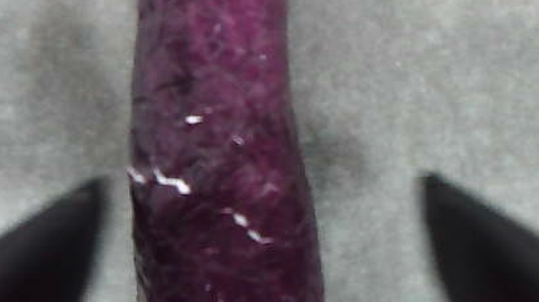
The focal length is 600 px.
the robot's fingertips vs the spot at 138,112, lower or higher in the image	lower
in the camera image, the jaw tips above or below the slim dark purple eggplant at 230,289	above
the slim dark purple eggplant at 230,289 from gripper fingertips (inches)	1
